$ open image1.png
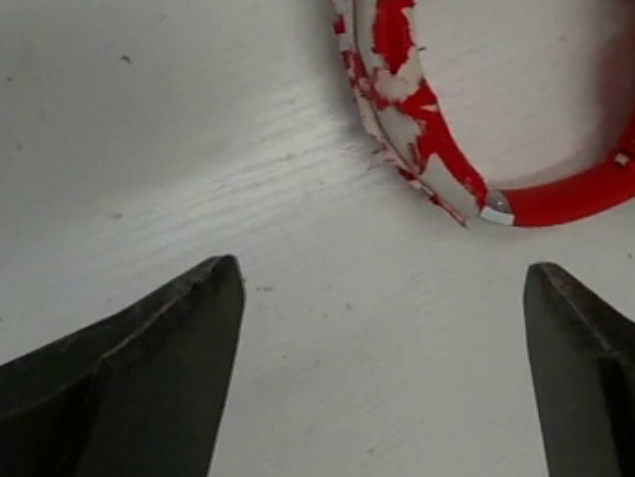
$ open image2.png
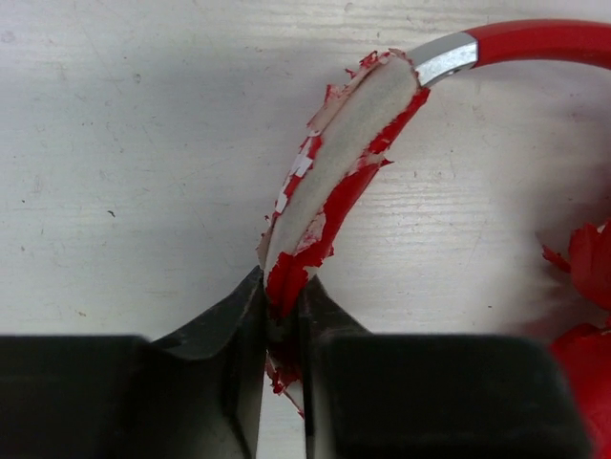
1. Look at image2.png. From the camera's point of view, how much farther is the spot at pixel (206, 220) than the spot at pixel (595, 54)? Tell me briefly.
The gap is 4.3 cm.
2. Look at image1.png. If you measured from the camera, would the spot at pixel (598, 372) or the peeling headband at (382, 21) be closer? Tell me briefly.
the spot at pixel (598, 372)
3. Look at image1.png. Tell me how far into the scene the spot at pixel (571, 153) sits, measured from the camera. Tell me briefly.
Approximately 28.4 cm.
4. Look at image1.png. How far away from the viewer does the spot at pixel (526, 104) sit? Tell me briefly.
Close to 27.1 cm.
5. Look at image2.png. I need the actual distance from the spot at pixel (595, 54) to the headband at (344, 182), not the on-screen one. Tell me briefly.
roughly 7.5 cm
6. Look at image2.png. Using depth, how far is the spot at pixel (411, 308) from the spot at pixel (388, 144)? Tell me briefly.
I get 8.4 cm.
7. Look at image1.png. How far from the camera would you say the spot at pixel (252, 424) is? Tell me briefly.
Estimated at 27.9 cm.
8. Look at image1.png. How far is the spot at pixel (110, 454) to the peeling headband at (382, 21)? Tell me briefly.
It comes to 14.8 cm.
